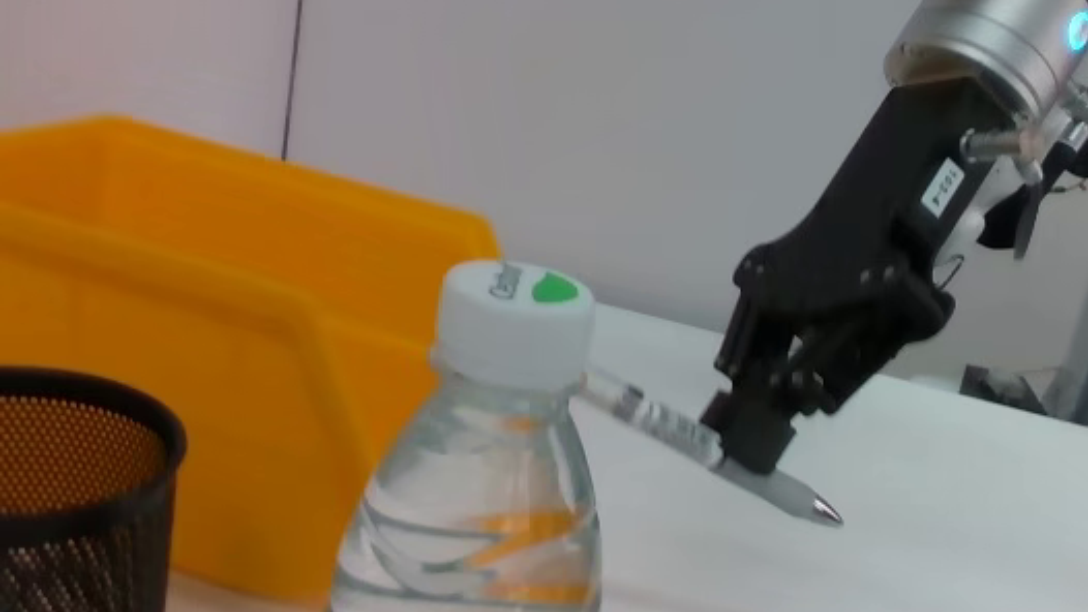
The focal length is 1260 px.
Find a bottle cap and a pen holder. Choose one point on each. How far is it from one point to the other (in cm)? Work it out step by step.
Bottle cap: pixel (511, 321), depth ~ 24.0 cm
Pen holder: pixel (89, 445), depth ~ 35.1 cm
Gap across the image ~ 13.3 cm
Depth gap = 35.1 - 24.0 = 11.1 cm
Straight-line distance = sqrt(gap across the image**2 + depth gap**2) = sqrt(13.3**2 + 11.1**2) = 17.3 cm
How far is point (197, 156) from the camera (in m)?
0.545
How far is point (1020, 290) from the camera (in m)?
2.594
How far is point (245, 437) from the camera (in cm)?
42.2
